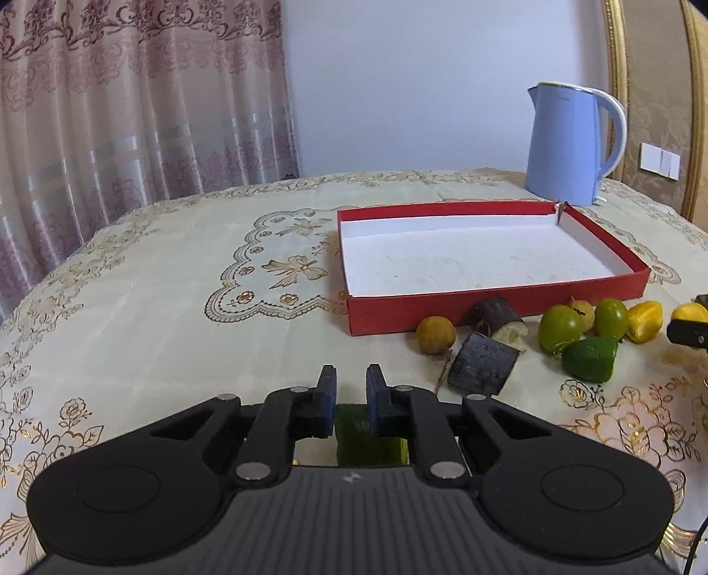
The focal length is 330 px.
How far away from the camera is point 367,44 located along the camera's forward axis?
3.307ft

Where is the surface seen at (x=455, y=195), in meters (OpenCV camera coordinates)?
(0.177, -0.165, 0.524)

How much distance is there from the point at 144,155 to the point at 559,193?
1015 mm

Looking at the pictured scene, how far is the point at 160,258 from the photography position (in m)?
0.396

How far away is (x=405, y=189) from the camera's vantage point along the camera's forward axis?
0.565 metres

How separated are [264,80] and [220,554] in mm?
1441

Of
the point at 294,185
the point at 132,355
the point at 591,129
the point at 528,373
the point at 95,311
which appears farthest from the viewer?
the point at 294,185

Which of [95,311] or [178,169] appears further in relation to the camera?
[178,169]

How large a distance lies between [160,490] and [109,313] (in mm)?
328

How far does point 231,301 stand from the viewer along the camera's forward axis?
0.296 meters

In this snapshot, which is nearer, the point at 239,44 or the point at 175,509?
the point at 175,509

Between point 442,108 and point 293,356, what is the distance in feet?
3.911

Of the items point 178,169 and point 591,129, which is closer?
point 591,129

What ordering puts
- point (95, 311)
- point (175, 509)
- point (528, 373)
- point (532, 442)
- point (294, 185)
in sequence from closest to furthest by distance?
1. point (175, 509)
2. point (532, 442)
3. point (528, 373)
4. point (95, 311)
5. point (294, 185)

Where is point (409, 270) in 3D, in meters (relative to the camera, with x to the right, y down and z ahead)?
(0.056, -0.022, 0.315)

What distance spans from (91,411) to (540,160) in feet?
2.363

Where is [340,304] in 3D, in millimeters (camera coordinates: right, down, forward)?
(-9, 9, 280)

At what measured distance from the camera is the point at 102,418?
0.173 metres

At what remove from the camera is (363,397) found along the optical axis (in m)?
0.193

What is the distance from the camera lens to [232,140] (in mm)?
1064

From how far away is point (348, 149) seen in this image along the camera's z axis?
1.274 metres

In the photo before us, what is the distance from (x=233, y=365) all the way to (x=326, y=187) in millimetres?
442

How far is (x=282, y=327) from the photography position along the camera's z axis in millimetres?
259
